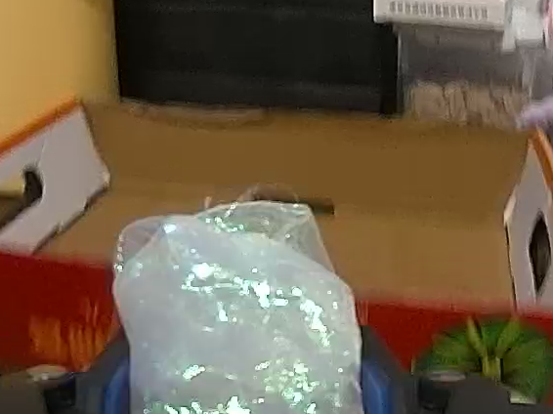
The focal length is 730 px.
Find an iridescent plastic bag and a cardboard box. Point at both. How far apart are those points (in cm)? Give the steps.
Iridescent plastic bag: at (236, 313), depth ≈ 12.3 cm
Cardboard box: at (453, 234), depth ≈ 46.2 cm
Difference in the image plane ≈ 13.7 cm
Depth difference = 46.2 − 12.3 = 33.9 cm
Straight-line distance = √(difference in the image plane² + depth difference²) = √(13.7² + 33.9²) = 36.6 cm
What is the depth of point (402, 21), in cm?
52.3
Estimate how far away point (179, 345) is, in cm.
12.0
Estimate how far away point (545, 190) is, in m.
0.378
